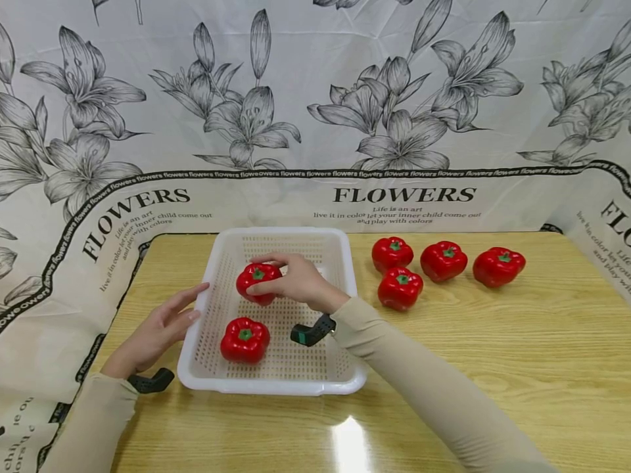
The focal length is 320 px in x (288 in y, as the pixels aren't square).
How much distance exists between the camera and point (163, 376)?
0.452 meters

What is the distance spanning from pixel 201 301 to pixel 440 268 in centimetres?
45.4

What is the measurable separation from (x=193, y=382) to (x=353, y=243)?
48.2 centimetres

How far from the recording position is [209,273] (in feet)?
1.864

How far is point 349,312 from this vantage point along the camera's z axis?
1.344 feet

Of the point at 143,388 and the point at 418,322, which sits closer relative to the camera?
the point at 143,388

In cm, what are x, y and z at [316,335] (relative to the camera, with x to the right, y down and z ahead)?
(0.1, 14.7, 42.5)

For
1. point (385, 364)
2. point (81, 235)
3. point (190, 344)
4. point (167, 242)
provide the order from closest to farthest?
point (385, 364) < point (190, 344) < point (81, 235) < point (167, 242)

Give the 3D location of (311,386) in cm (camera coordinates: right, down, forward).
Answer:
(-0.5, 22.0, 42.1)

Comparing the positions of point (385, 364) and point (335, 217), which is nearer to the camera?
point (385, 364)

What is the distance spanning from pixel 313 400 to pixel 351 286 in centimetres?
21.0

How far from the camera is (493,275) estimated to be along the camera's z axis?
2.105 ft

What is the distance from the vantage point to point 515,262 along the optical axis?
2.056 ft

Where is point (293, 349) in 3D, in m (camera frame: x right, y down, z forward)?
(-0.038, 0.222, 0.559)

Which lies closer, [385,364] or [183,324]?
[385,364]

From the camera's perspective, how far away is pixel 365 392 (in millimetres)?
518

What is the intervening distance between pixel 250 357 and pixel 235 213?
1.236 feet

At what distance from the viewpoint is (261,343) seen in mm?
490

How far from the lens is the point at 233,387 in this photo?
0.417 meters

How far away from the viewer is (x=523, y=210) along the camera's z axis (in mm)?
757

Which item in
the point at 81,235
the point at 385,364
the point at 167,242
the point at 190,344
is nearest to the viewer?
the point at 385,364

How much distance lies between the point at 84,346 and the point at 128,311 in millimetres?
105

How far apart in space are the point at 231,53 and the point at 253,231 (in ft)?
1.165
